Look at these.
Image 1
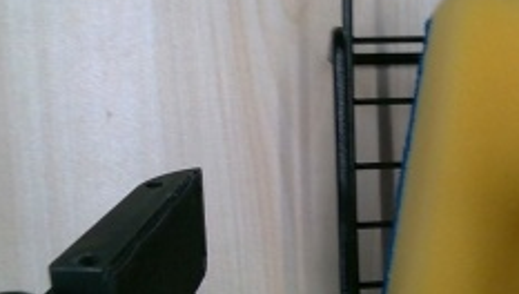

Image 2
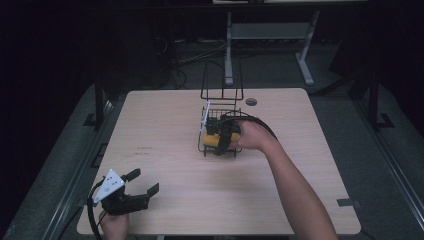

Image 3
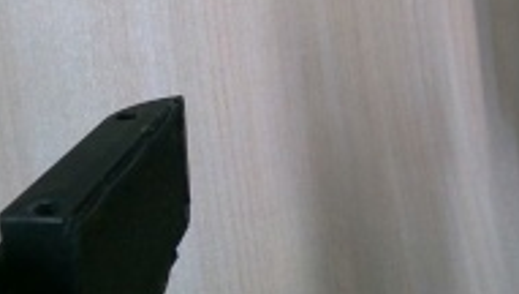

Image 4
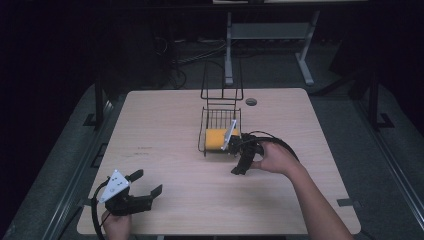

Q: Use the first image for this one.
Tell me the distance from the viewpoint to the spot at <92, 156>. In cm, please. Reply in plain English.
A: The camera is 17.9cm from the spot at <92, 156>.
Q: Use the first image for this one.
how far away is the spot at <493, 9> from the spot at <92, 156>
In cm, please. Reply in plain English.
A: About 13.8cm, straight-line.
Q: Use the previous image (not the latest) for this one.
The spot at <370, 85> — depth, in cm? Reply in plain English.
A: Maybe 15.4cm.
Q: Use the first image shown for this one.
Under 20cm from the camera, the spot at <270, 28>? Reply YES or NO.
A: YES
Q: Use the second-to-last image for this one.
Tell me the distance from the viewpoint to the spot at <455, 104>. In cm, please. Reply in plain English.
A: 15.2cm or so.
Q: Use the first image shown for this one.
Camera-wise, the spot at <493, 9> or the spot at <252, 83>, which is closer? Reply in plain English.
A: The spot at <493, 9> is closer.
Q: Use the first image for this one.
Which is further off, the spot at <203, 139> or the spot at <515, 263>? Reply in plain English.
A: The spot at <203, 139>, I'd say.
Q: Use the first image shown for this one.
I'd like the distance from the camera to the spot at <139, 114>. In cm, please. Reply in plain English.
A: Looks like 17.8cm.
